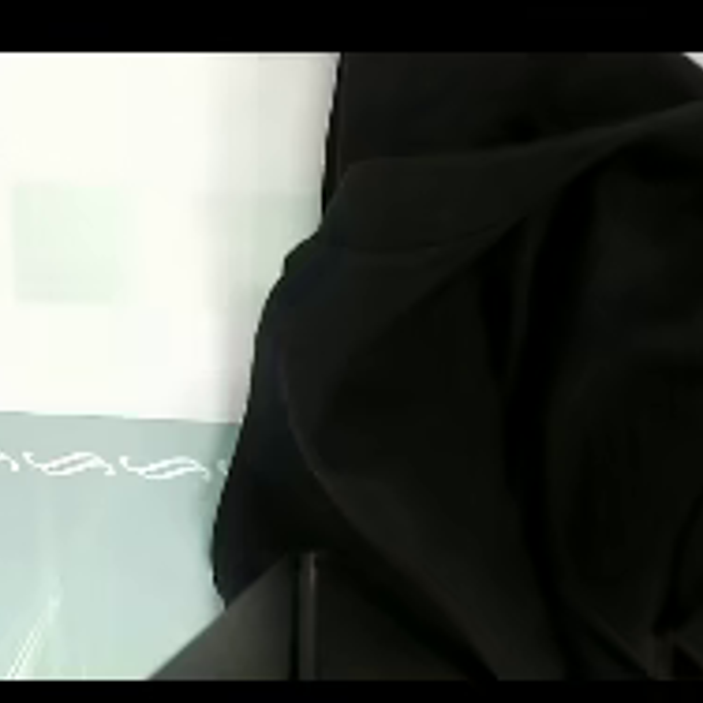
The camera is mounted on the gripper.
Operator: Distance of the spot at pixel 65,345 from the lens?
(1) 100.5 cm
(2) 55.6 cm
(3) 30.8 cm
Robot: 3
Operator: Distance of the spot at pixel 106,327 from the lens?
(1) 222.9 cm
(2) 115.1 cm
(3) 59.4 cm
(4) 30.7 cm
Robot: 4
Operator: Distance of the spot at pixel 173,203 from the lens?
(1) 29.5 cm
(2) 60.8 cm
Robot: 1
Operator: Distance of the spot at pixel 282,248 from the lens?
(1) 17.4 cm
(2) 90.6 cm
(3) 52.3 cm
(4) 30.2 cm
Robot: 4
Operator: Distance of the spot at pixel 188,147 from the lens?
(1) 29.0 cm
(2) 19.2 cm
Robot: 1
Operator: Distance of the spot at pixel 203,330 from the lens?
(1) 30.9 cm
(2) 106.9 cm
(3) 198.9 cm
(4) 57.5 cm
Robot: 1
